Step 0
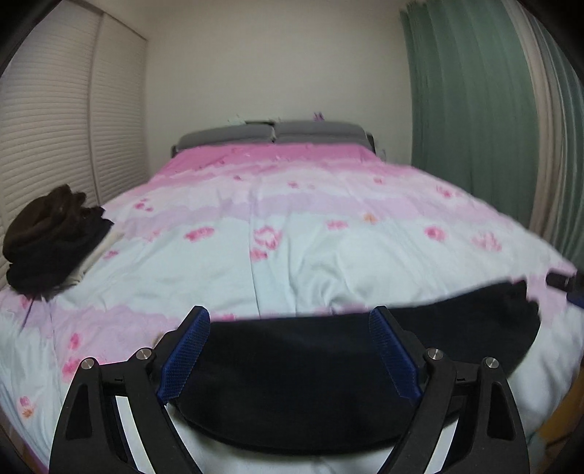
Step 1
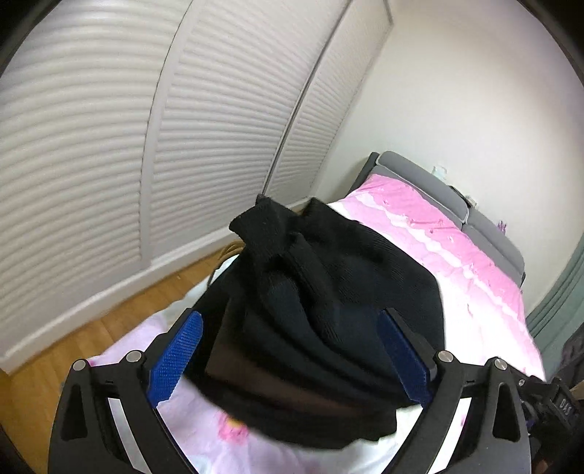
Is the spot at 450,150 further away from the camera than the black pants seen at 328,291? Yes.
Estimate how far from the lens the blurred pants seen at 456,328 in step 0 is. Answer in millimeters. 210 millimetres, roughly.
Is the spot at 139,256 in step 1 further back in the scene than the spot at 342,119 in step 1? No.
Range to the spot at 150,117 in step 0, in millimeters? Close to 1705 millimetres.
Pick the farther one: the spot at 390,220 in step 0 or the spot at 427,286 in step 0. It would be the spot at 390,220 in step 0.
